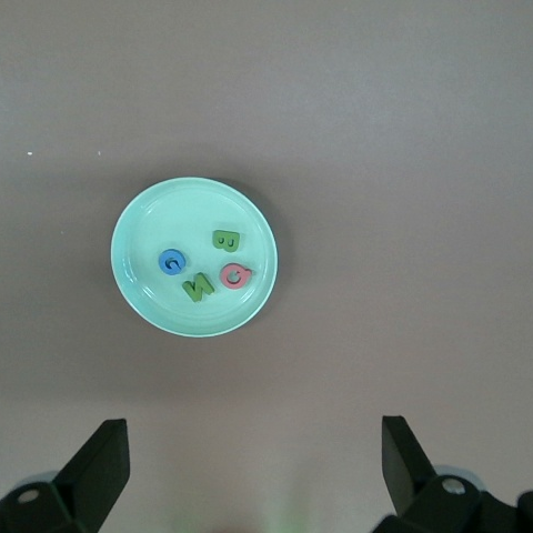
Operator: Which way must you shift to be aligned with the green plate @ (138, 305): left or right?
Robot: Should be left.
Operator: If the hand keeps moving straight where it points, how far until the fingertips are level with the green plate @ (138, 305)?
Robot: The green plate @ (138, 305): 14.4 in.
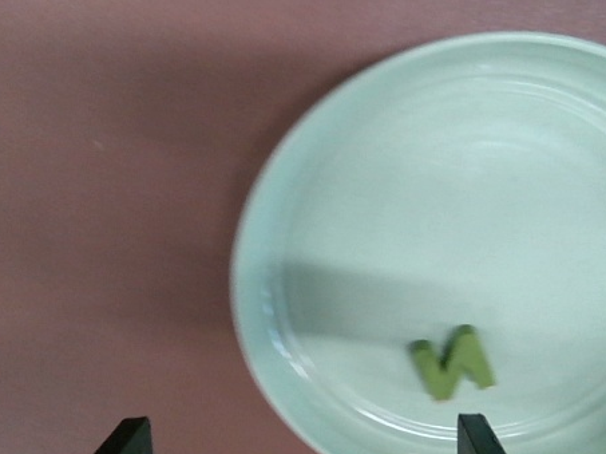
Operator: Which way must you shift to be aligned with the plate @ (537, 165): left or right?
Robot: Should be right.
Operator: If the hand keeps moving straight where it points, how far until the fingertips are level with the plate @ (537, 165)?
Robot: The plate @ (537, 165): 1.8 in.
